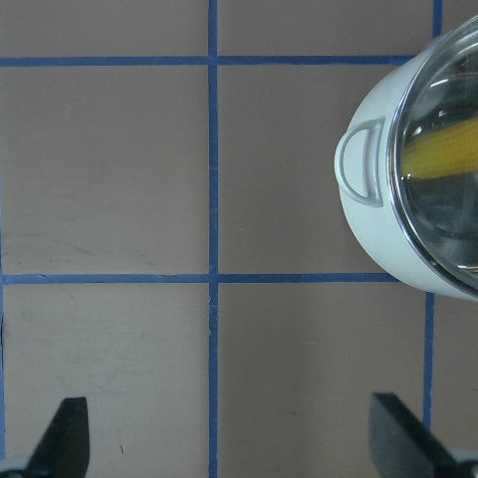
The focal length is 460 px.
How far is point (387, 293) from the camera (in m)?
0.509
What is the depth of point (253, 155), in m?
0.503
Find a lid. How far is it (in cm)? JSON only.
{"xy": [446, 154], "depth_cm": 41.8}
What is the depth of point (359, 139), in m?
0.395
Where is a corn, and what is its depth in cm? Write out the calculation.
Position in the image: (468, 146)
Endpoints: (450, 126), (460, 174)
Apparent span = sqrt((460 - 450)^2 + (174 - 126)^2) = 49 px
True span: about 4.5 cm
Depth = focal length * true span / apparent span = 460 * 4.5 / 49 = 42.2 cm
